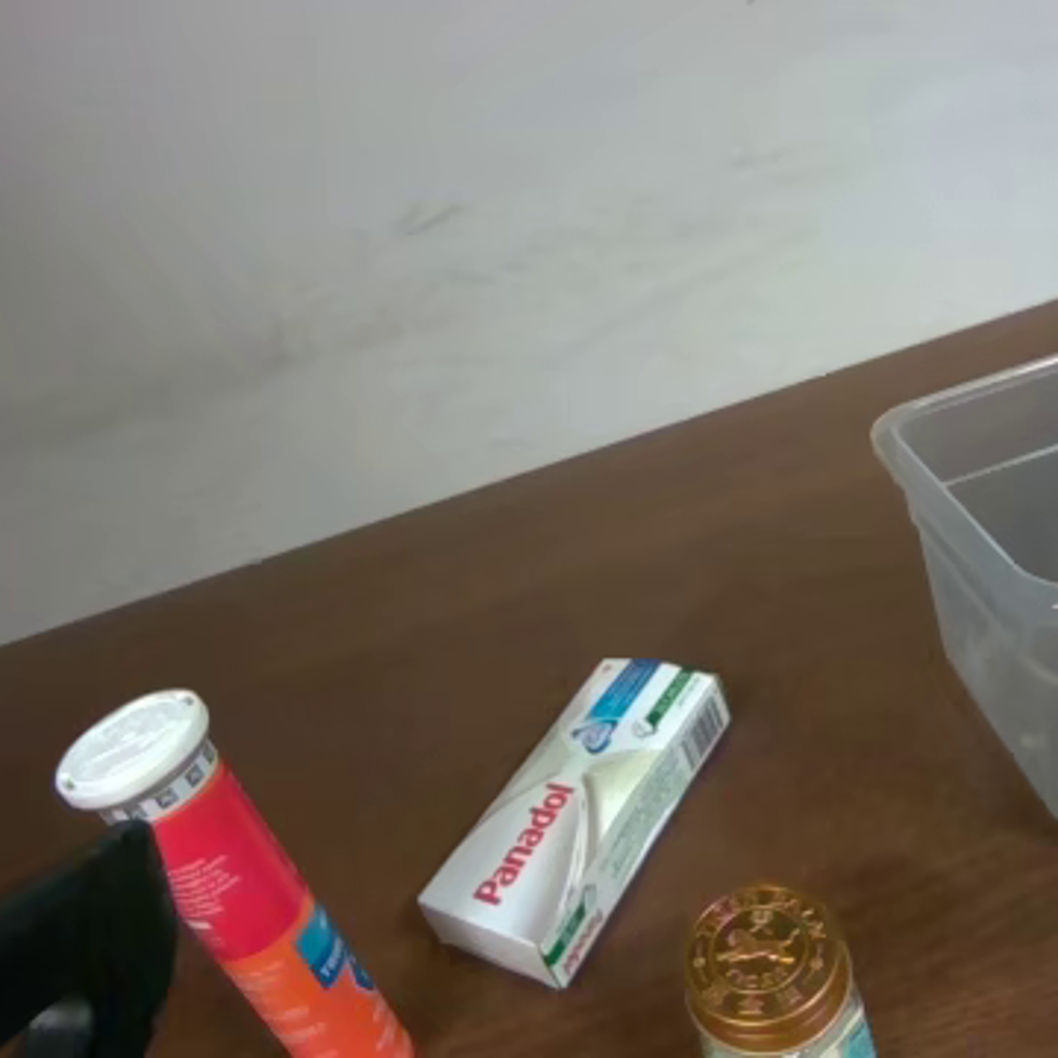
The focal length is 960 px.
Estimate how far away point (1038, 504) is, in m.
0.345
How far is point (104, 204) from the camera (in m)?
0.521
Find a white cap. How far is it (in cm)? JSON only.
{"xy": [130, 750], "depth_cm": 20.1}
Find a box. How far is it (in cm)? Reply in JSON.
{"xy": [530, 883], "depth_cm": 29.0}
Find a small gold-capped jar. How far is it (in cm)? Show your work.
Location: (771, 988)
Edge pixels: (686, 971), (850, 971)
Size in pixels = 850 − 686 = 164 px
Physical size ≈ 3.7 cm
Distance from the camera = focal length × physical size ÷ size in pixels = 960 × 3.7 ÷ 164 = 21.7 cm
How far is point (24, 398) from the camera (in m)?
0.560
